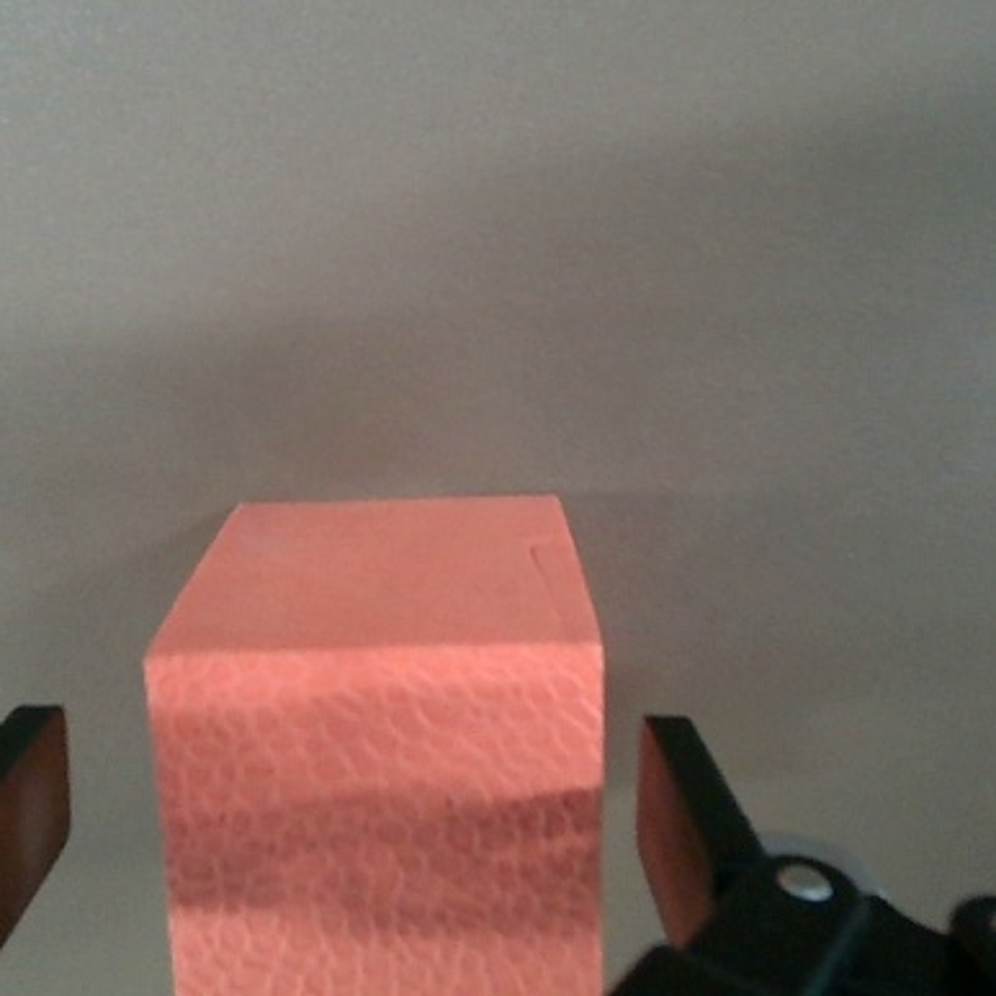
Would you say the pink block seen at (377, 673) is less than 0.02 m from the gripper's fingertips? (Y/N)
N.
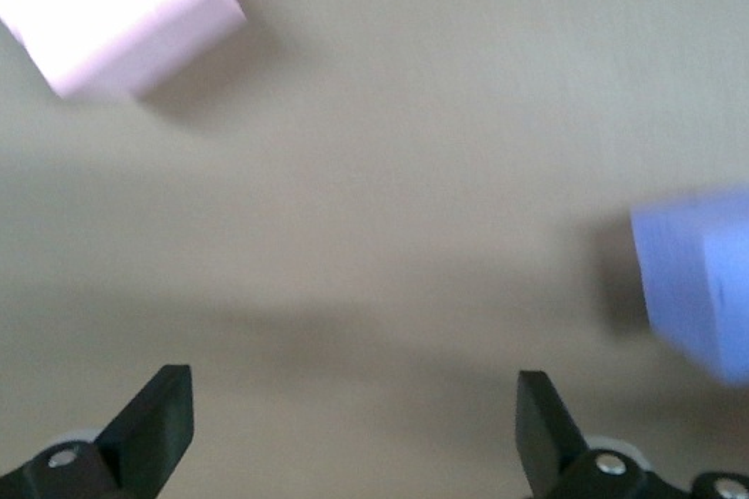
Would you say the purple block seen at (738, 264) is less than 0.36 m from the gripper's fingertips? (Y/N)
Y.
